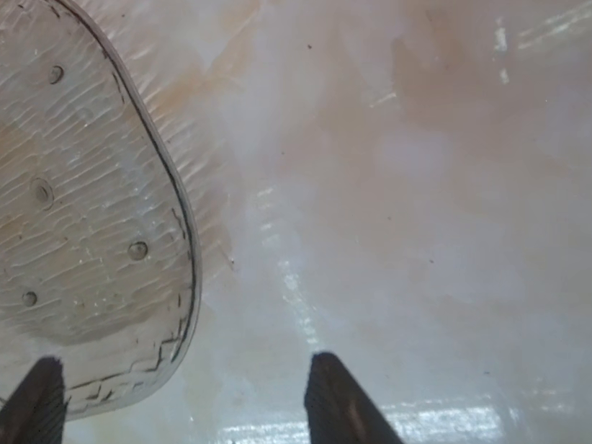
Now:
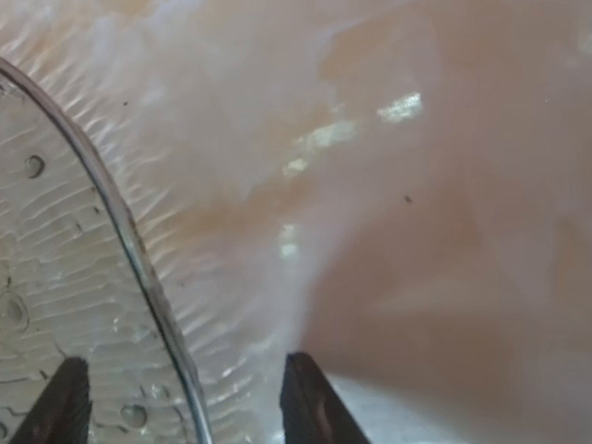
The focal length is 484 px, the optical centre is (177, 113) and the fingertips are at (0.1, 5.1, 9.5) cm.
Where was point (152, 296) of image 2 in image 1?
[161, 148]
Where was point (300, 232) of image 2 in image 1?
[246, 84]
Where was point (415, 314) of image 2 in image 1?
[316, 122]
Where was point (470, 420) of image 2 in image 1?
[354, 199]
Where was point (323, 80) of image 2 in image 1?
out of view
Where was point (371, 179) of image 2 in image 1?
[287, 39]
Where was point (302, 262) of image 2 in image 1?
[248, 105]
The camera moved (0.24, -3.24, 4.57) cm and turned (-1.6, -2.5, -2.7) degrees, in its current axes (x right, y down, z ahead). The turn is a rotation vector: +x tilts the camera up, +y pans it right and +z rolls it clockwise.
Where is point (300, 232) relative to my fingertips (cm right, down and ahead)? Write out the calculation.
In image 1: (246, 84)
Lens distortion: small
With the camera's turn undone = (246, 84) rotated by (1.6, 2.5, 2.7) degrees = (269, 74)
Disparity in y = 74 - 232 = -158 px
Pixels from centre = 74 - 113 = -39 px
Depth = (focal length · move down - pixels from centre · move ahead) / disparity = (484 · (-3.24) - (-39) · 4.57) / (-158) = (-1568.16 - (-178.23)) / (-158) = -1389.93 / (-158) = 8.8 cm
Right of the camera ≈ 2.2 cm
Down from the camera ≈ 2.0 cm
Offset = (right, down, depth) - fingertips = (2.2, 2.0, 8.8) - (0.1, 5.1, 9.5) = (2.1, -3.1, -0.7) cm
Between the fingers? no
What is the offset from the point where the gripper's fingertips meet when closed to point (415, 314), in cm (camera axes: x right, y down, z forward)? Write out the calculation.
In image 1: (316, 122)
Lens distortion: small
With the camera's turn undone = (316, 122) rotated by (1.6, 2.5, 2.7) degrees = (339, 116)
Disparity in y = 116 - 314 = -198 px
Pixels from centre = 116 - 113 = 3 px
Depth = (focal length · move down - pixels from centre · move ahead) / disparity = (484 · (-3.24) - 3 · 4.57) / (-198) = (-1568.16 - 13.71) / (-198) = -1581.87 / (-198) = 8.0 cm
Right of the camera ≈ 3.9 cm
Down from the camera ≈ 3.1 cm
Offset = (right, down, depth) - fingertips = (3.9, 3.1, 8.0) - (0.1, 5.1, 9.5) = (3.8, -2.0, -1.5) cm
Between the fingers? no
